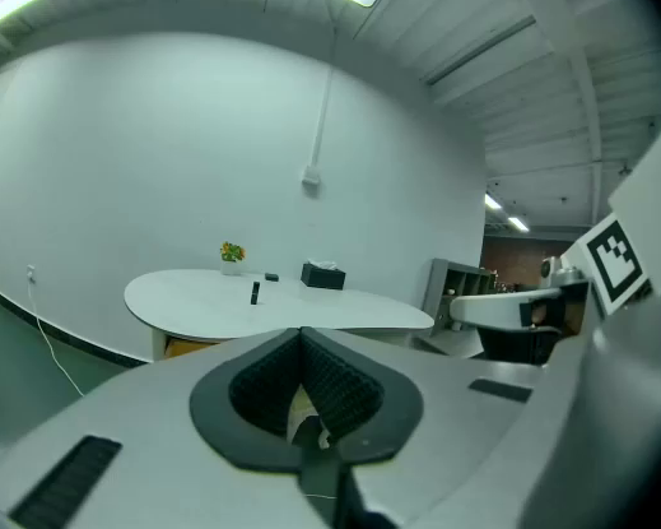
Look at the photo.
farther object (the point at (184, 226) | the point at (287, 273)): the point at (287, 273)
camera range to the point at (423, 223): 1402 millimetres
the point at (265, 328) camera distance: 460 millimetres
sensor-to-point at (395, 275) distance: 1353 millimetres
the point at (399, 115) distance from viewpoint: 1162 millimetres
